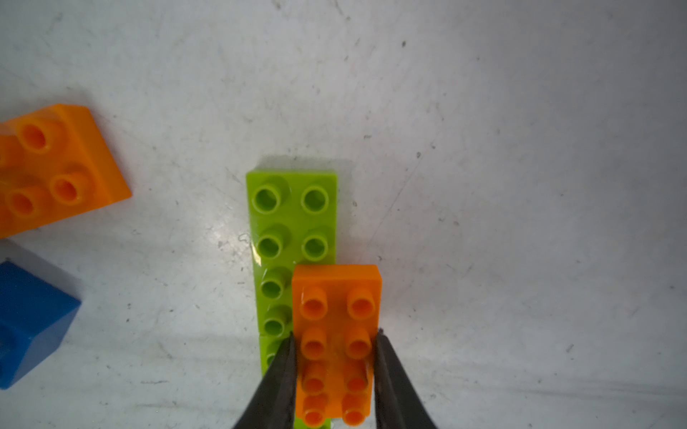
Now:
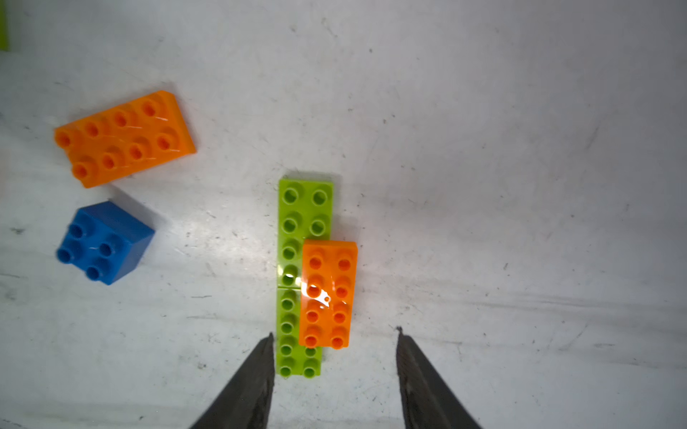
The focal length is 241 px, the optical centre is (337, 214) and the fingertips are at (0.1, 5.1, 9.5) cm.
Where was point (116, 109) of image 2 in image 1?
out of view
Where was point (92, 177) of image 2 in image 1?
out of view
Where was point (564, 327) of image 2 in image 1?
[633, 417]
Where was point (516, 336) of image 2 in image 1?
[570, 427]
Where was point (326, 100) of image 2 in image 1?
[330, 122]
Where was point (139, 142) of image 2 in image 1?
[25, 188]
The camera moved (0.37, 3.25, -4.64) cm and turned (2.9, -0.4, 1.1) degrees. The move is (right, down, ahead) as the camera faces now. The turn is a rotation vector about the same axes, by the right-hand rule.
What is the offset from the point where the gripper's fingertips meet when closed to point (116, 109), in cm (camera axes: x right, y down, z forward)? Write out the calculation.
In image 1: out of view, so can't triangulate
Depth by eye ≈ 11.9 cm
Right of the camera ≈ -10.9 cm
Down from the camera ≈ -4.9 cm
From the fingertips = (right, down, depth) - fingertips = (-10.9, -4.9, 11.9) - (0.1, 5.1, 9.5) = (-11.0, -10.0, 2.4) cm
Between the fingers? no
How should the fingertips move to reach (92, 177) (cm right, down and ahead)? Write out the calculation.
In image 1: out of view, so can't triangulate
Depth by eye ≈ 12.9 cm
Right of the camera = (x - centre x) * depth / focal length = (92 - 337) * 12.9 / 241 = -13.1 cm
Down from the camera = (y - centre y) * depth / focal length = (177 - 214) * 12.9 / 241 = -2.0 cm
From the fingertips = (right, down, depth) - fingertips = (-13.1, -2.0, 12.9) - (0.1, 5.1, 9.5) = (-13.2, -7.1, 3.4) cm
Between the fingers? no
